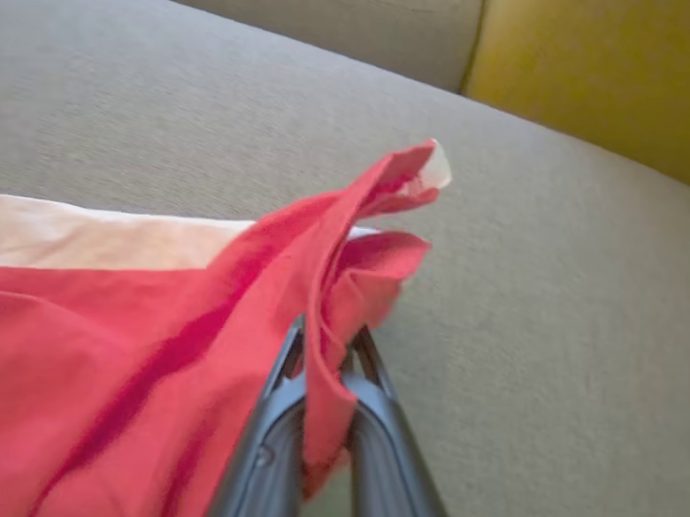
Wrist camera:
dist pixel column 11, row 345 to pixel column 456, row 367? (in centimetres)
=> 20.6 centimeters
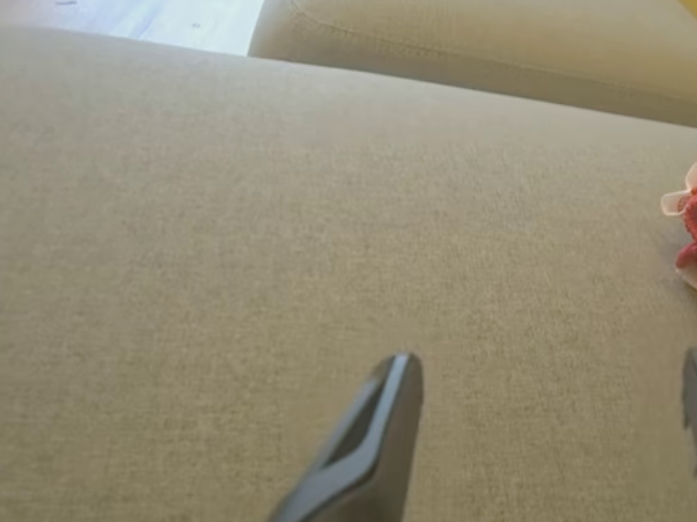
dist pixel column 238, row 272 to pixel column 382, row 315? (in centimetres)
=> 5.7 centimeters
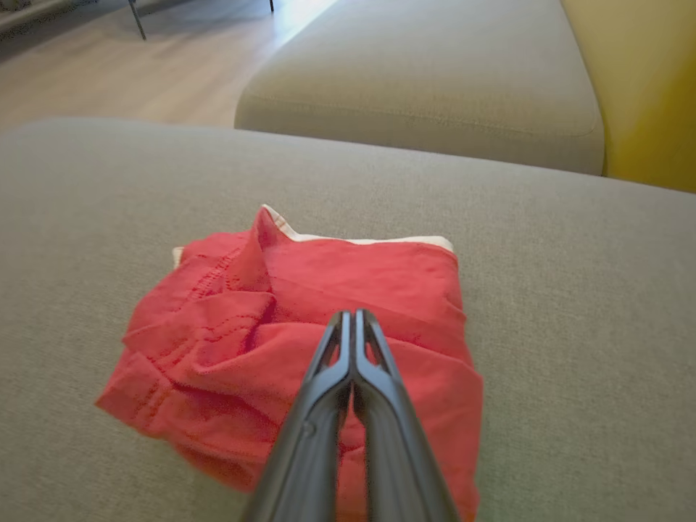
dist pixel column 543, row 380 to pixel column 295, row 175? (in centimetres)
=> 25.5 centimeters
